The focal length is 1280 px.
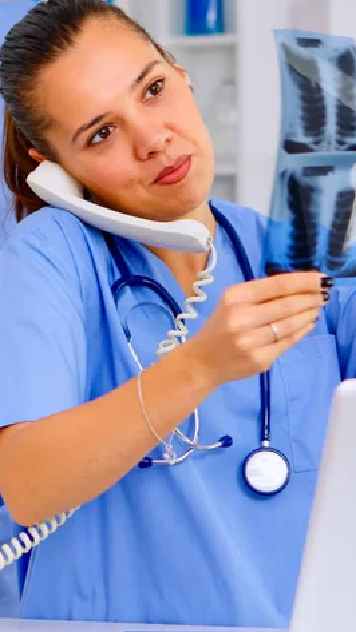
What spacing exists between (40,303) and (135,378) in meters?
0.20

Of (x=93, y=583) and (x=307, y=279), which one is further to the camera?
(x=93, y=583)

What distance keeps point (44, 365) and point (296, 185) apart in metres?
0.36

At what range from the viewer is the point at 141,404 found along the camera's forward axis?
1384 mm

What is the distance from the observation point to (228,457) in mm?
1607

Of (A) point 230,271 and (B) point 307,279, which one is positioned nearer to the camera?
(B) point 307,279

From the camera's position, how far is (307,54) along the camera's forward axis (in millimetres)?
1504

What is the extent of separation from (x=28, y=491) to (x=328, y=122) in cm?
55

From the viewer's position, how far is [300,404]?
1.70 m

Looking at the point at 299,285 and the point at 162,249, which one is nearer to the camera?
the point at 299,285

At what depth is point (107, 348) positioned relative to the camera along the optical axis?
1.64 metres

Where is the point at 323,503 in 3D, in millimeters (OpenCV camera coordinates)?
(109, 140, 959)

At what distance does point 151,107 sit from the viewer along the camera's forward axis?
5.50 feet

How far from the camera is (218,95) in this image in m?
4.47

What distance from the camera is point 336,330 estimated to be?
183cm

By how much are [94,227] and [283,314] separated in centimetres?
44

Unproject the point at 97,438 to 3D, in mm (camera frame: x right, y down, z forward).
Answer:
(-88, 134, 1397)

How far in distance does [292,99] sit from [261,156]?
9.32 feet

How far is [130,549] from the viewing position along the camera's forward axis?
62.3 inches

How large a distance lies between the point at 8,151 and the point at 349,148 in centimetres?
57

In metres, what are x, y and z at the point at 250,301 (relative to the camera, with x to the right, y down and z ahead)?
(0.08, -0.02, 1.32)
